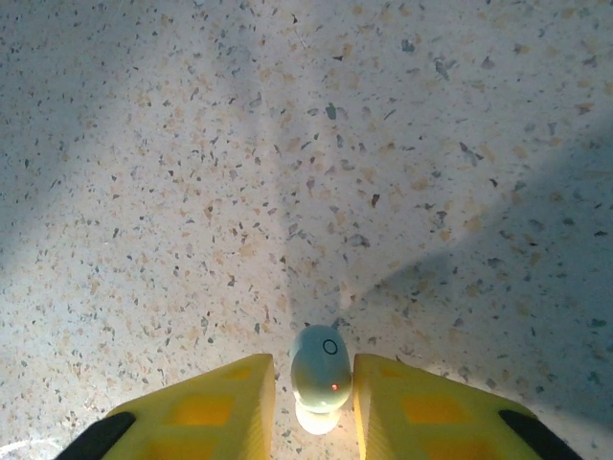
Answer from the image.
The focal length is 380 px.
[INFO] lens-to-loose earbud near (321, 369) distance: 8.9 centimetres
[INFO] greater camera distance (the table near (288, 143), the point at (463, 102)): The table near (288, 143)
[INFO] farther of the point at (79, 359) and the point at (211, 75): The point at (79, 359)
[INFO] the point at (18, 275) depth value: 17.4 centimetres
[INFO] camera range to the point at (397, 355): 9.7 centimetres
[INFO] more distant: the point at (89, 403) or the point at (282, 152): The point at (89, 403)
